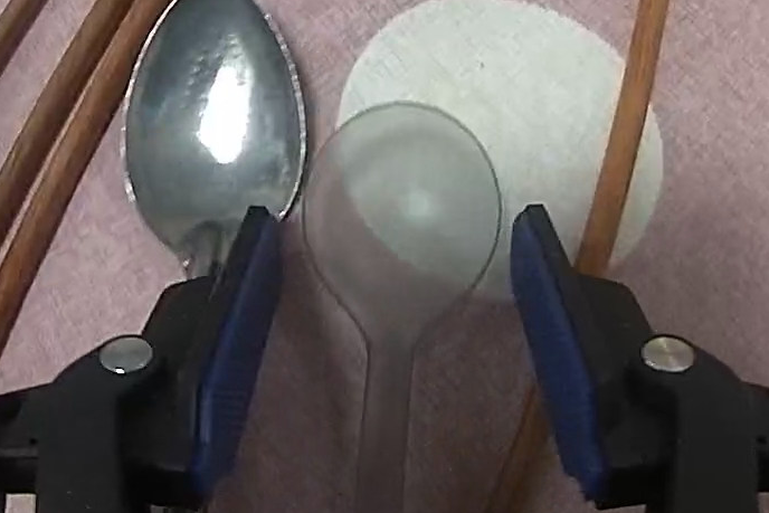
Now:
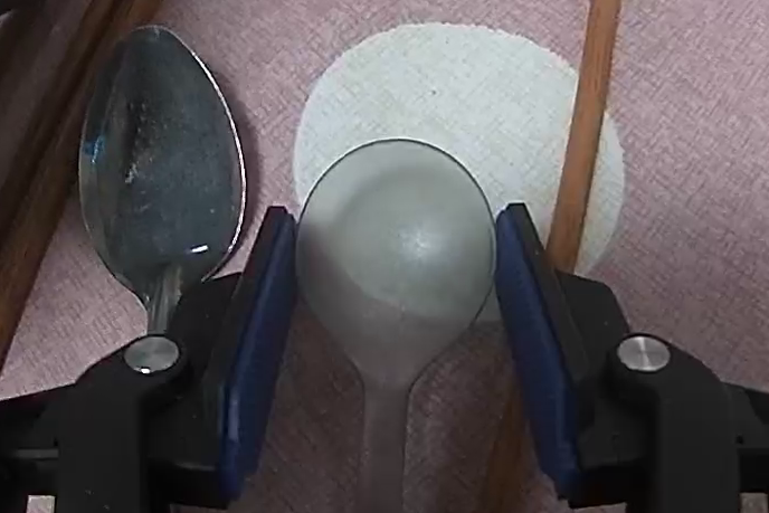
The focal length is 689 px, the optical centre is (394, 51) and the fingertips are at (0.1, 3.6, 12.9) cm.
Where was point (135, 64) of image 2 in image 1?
[195, 12]
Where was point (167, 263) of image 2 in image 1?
[209, 214]
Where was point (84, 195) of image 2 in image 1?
[126, 139]
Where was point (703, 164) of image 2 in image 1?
[738, 165]
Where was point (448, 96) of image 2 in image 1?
[496, 72]
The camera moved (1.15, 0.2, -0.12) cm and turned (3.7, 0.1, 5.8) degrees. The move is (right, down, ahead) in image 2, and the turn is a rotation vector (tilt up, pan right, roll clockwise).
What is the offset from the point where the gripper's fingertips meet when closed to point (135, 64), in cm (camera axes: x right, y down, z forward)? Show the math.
Match in image 1: (195, 12)
Lens distortion: too large to triangulate
Depth by eye: about 13.7 cm
Right of the camera: about -5.4 cm
Down from the camera: about 0.3 cm
Offset = (right, down, depth) - fingertips = (-5.4, 0.3, 13.7) - (0.1, 3.6, 12.9) = (-5.5, -3.3, 0.8) cm
If I closed now, would that point be between the fingertips? no
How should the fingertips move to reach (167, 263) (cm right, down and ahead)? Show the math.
Match in image 1: (209, 214)
Lens distortion: too large to triangulate
Depth by eye: about 12.5 cm
Right of the camera: about -4.4 cm
Down from the camera: about 4.1 cm
Offset = (right, down, depth) - fingertips = (-4.4, 4.1, 12.5) - (0.1, 3.6, 12.9) = (-4.5, 0.5, -0.4) cm
If I closed now, would that point be between the fingertips? maybe
